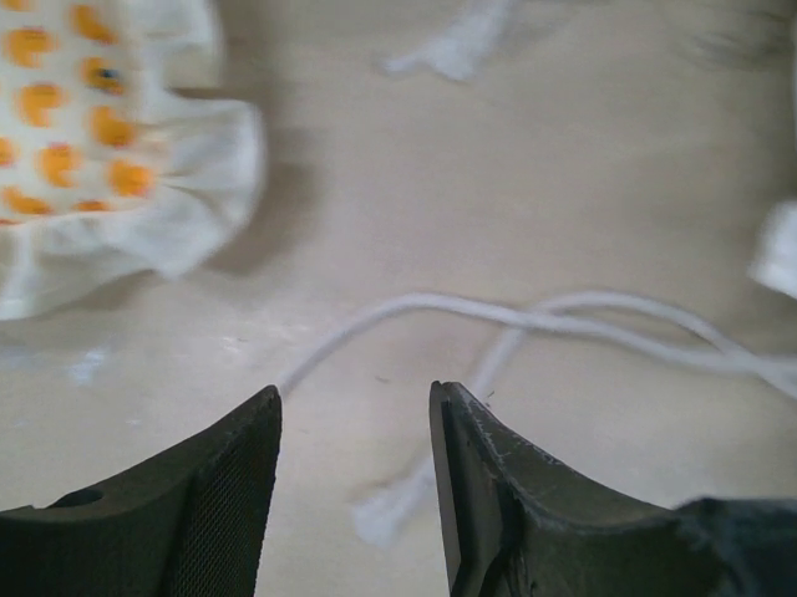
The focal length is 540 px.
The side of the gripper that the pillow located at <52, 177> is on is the left.
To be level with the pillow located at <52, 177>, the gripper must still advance 3 in.
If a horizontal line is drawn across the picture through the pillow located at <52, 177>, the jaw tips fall below it.
